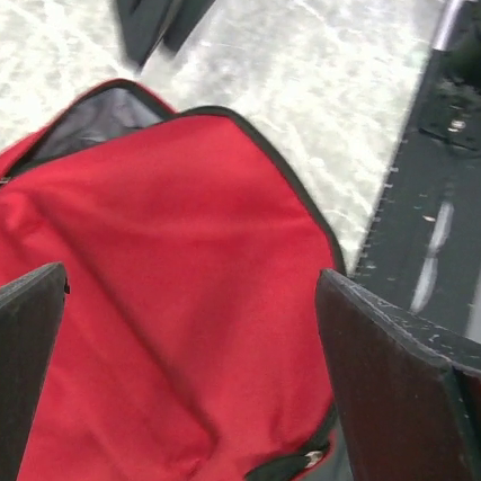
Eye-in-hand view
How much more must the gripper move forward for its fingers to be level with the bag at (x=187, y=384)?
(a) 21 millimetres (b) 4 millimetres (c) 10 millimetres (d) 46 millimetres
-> a
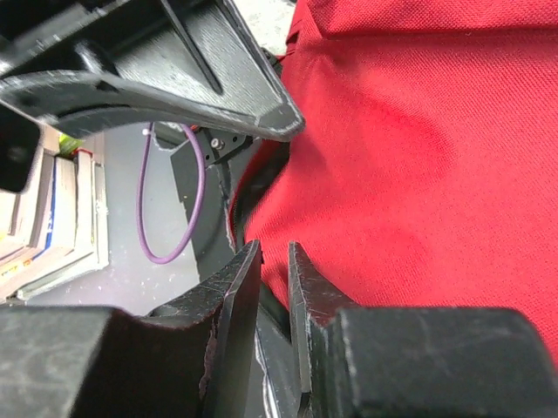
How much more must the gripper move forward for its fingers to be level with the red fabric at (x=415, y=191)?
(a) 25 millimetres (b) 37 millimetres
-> a
